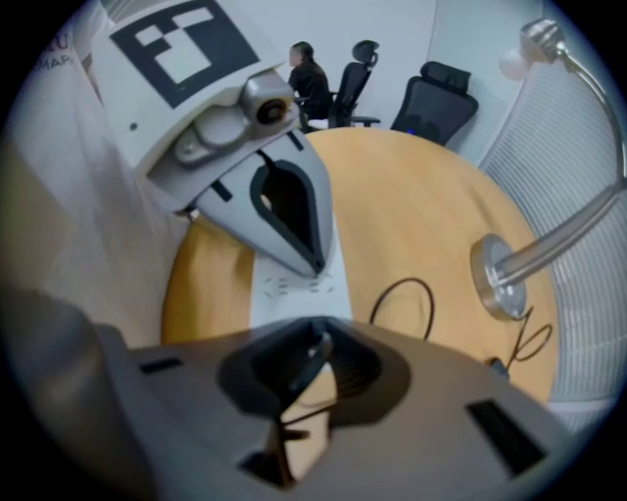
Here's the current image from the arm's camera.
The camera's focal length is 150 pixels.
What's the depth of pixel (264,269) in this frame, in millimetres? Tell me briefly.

From the lens, pixel (264,269) is about 145 mm away.

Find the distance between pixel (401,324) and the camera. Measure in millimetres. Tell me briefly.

Along the camera's viewing axis, pixel (401,324) is 136 mm out.

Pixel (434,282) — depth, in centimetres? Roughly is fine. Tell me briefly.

The z-distance from the camera to pixel (434,282) is 16 cm.

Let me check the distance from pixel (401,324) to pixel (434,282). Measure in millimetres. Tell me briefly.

The distance separating pixel (401,324) and pixel (434,282) is roughly 75 mm.

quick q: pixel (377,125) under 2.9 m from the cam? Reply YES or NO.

YES

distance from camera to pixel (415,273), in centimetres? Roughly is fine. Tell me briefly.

The z-distance from the camera to pixel (415,273) is 16 cm.

